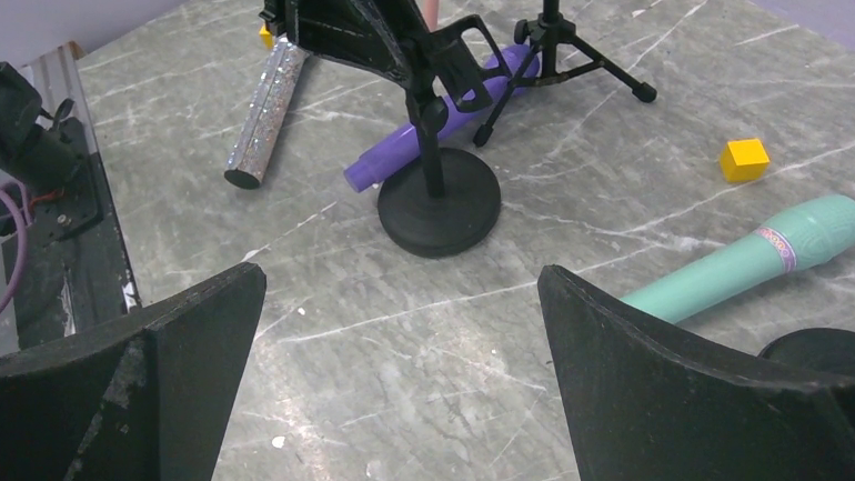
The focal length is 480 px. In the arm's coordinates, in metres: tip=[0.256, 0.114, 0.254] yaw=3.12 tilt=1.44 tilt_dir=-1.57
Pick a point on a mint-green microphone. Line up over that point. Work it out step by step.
Mint-green microphone: pixel (797, 240)
Spot straight below the gripper: (474, 419)
Error right in the image ≈ 0.239 m
Error up in the image ≈ 0.102 m
Image right, in the arm's axes = (cos(yaw), sin(yaw)) = (cos(3.12), sin(3.12)) = (-1.000, 0.022)
Image up, in the arm's axes = (-sin(yaw), cos(yaw)) = (-0.022, -1.000)
Move = error right × image right + error up × image up = 0.239 × (-1.000, 0.022) + 0.102 × (-0.022, -1.000) = (-0.241, -0.097) m
Target = tip + move = (0.256, 0.114) + (-0.241, -0.097) = (0.015, 0.017) m
Length of the move = √((-0.241)² + (-0.097)²) = 0.260 m
Lined up before the move (within 0.02 m)? 0.260 ≥ 0.02, so no
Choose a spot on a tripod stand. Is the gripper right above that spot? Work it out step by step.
Tripod stand: pixel (550, 31)
Spot straight below the gripper: (474, 419)
Error right in the image ≈ 0.096 m
Error up in the image ≈ 0.308 m
Image right, in the arm's axes = (cos(yaw), sin(yaw)) = (cos(3.12), sin(3.12)) = (-1.000, 0.022)
Image up, in the arm's axes = (-sin(yaw), cos(yaw)) = (-0.022, -1.000)
Move = error right × image right + error up × image up = 0.096 × (-1.000, 0.022) + 0.308 × (-0.022, -1.000) = (-0.103, -0.306) m
Target = tip + move = (0.256, 0.114) + (-0.103, -0.306) = (0.153, -0.192) m
Length of the move = √((-0.103)² + (-0.306)²) = 0.323 m
Lined up (within 0.02 m)? 0.323 ≥ 0.02, so no
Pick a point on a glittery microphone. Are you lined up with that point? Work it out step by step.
Glittery microphone: pixel (252, 151)
Spot straight below the gripper: (474, 419)
Error right in the image ≈ -0.212 m
Error up in the image ≈ 0.261 m
Image right, in the arm's axes = (cos(yaw), sin(yaw)) = (cos(3.12), sin(3.12)) = (-1.000, 0.022)
Image up, in the arm's axes = (-sin(yaw), cos(yaw)) = (-0.022, -1.000)
Move = error right × image right + error up × image up = -0.212 × (-1.000, 0.022) + 0.261 × (-0.022, -1.000) = (0.206, -0.266) m
Target = tip + move = (0.256, 0.114) + (0.206, -0.266) = (0.462, -0.152) m
Length of the move = √(0.206² + (-0.266)²) = 0.336 m
Lined up (within 0.02 m)? 0.336 ≥ 0.02, so no
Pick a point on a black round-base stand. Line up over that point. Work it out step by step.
Black round-base stand: pixel (435, 226)
Spot straight below the gripper: (474, 419)
Error right in the image ≈ -0.023 m
Error up in the image ≈ 0.159 m
Image right, in the arm's axes = (cos(yaw), sin(yaw)) = (cos(3.12), sin(3.12)) = (-1.000, 0.022)
Image up, in the arm's axes = (-sin(yaw), cos(yaw)) = (-0.022, -1.000)
Move = error right × image right + error up × image up = -0.023 × (-1.000, 0.022) + 0.159 × (-0.022, -1.000) = (0.020, -0.160) m
Target = tip + move = (0.256, 0.114) + (0.020, -0.160) = (0.276, -0.046) m
Length of the move = √(0.020² + (-0.160)²) = 0.161 m
Lined up before the move (within 0.02 m)? 0.161 ≥ 0.02, so no
